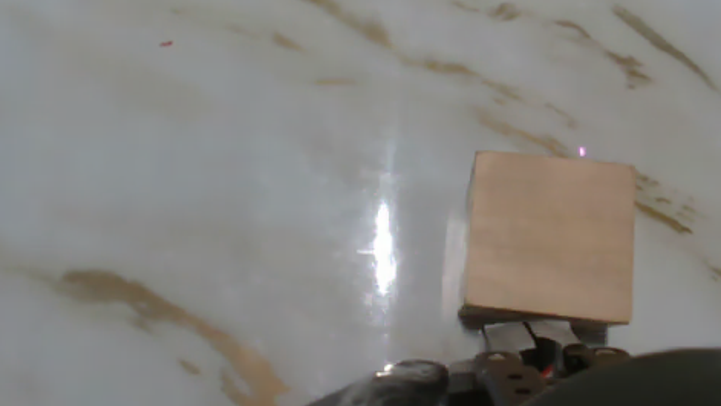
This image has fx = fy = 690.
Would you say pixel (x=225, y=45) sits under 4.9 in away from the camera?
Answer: No.
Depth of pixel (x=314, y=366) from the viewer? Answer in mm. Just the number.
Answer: 253
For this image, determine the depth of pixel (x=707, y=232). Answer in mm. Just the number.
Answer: 252
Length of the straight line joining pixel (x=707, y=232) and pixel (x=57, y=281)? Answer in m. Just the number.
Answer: 0.243
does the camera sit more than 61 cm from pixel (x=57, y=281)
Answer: No.
